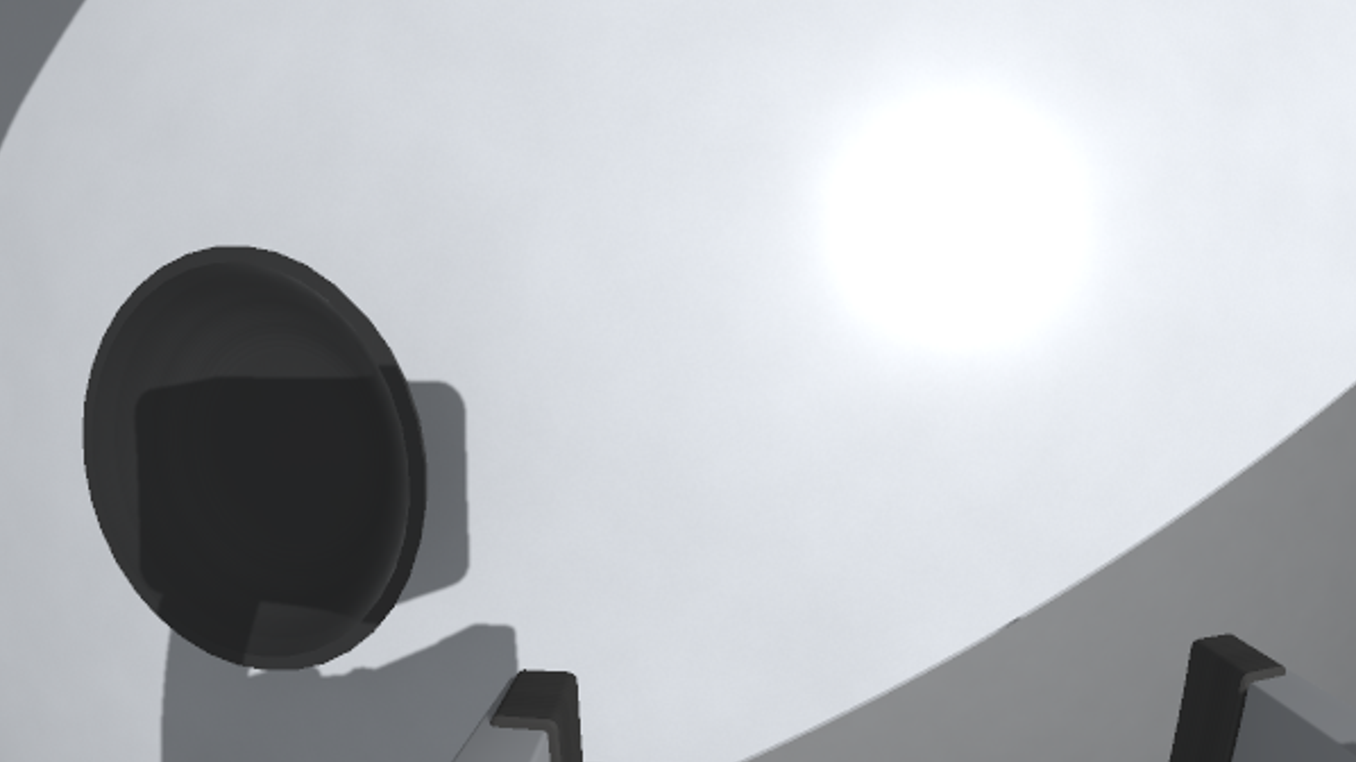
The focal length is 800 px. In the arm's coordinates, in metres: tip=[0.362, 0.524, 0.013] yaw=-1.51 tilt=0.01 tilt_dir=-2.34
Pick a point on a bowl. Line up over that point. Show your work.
Bowl: pixel (255, 459)
Where the gripper would land: (853, 626)
Error right in the picture ≈ -0.126 m
Error up in the picture ≈ 0.033 m
Picture right, in the arm's axes = (cos(yaw), sin(yaw)) = (cos(-1.51), sin(-1.51)) = (0.061, -0.998)
Picture up, in the arm's axes = (-sin(yaw), cos(yaw)) = (0.998, 0.061)
Move = error right × picture right + error up × picture up = -0.126 × (0.061, -0.998) + 0.033 × (0.998, 0.061) = (0.025, 0.128) m
New position = tip + move = (0.362, 0.524) + (0.025, 0.128) = (0.387, 0.652) m
Length of the move = √(0.025² + 0.128²) = 0.130 m
Lined up before the move (within 0.02 m)? 0.130 ≥ 0.02, so no
